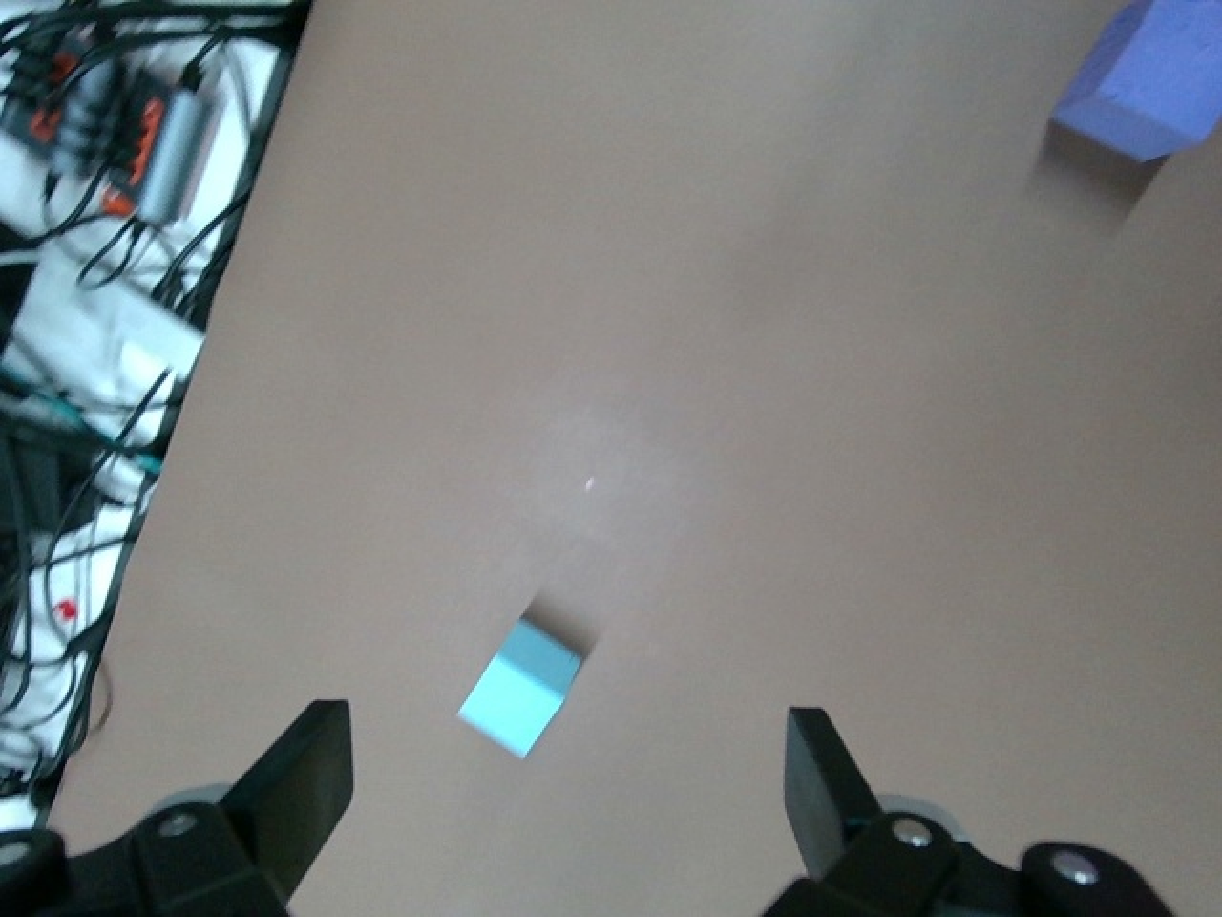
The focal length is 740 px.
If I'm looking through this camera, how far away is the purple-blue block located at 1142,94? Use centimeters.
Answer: 38 cm
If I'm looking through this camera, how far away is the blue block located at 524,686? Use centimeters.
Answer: 53 cm
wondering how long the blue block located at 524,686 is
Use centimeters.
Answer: 8 cm
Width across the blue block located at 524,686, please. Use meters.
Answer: 0.06 m
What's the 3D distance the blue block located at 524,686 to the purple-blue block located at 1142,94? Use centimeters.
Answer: 51 cm
